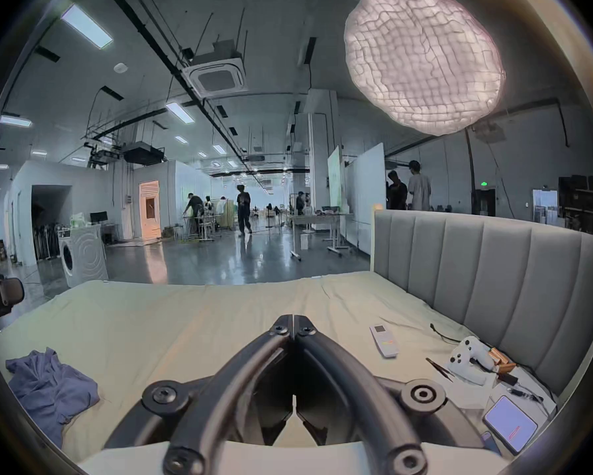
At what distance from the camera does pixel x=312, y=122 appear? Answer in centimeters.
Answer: 555.5 centimeters
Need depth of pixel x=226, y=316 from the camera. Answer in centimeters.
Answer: 62.4 centimeters
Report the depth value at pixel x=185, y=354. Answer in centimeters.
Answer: 39.8 centimeters
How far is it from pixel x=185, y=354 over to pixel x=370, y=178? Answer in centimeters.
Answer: 315.0 centimeters
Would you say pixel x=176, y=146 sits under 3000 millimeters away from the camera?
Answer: no
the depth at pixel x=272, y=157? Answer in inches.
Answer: 290.6 inches
